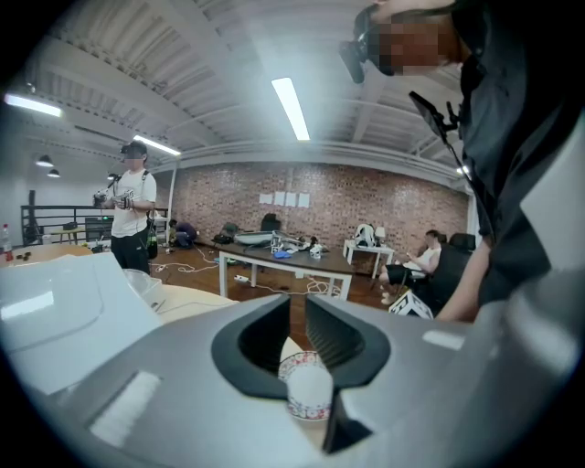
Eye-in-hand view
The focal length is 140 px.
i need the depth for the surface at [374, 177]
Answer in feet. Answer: 8.6 feet
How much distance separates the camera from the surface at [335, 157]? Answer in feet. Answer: 8.9 feet
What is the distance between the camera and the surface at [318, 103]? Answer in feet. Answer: 5.5 feet
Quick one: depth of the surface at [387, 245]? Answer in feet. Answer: 8.7 feet
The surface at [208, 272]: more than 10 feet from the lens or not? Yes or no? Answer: no
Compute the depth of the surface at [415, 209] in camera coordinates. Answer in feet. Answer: 8.2 feet
